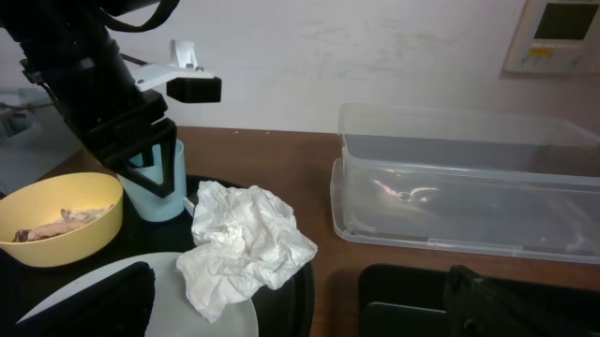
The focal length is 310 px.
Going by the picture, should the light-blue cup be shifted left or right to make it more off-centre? left
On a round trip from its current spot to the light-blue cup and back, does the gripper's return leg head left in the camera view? no
